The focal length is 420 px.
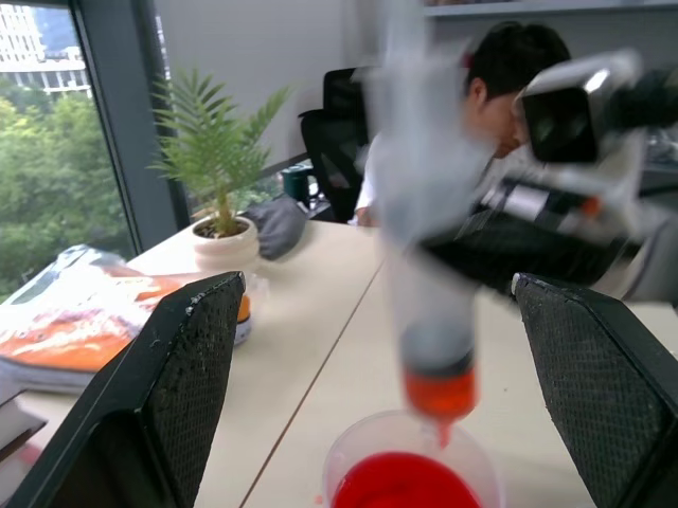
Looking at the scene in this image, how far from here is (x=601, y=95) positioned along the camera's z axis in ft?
0.546

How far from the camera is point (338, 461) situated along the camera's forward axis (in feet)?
0.819

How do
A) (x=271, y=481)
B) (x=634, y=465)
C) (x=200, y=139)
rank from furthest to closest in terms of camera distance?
1. (x=200, y=139)
2. (x=271, y=481)
3. (x=634, y=465)

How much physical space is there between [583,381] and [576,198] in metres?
0.129

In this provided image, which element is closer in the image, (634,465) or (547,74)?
(634,465)

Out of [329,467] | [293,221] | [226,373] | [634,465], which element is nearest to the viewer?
[634,465]

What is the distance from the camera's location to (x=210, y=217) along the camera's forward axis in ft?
1.816

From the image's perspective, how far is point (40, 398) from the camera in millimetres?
382

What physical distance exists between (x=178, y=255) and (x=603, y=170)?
56.1 centimetres

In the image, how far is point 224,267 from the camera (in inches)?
21.35

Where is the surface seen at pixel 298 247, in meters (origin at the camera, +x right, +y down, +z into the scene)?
(-0.065, -0.015, 0.676)

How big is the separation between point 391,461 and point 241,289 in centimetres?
20.4

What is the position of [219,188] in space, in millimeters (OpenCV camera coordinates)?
(-148, -85, 520)

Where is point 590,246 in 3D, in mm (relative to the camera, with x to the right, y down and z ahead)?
(97, -4, 158)

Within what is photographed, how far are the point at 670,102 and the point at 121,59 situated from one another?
99.5 cm

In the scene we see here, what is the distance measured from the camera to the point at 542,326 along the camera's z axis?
0.294ft

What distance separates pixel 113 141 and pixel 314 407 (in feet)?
2.904

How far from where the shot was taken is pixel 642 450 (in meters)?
0.061

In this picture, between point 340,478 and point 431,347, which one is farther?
point 340,478

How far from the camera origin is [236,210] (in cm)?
56.1

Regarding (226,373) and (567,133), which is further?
(567,133)

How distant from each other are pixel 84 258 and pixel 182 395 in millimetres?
486

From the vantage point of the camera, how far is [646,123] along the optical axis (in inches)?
6.58
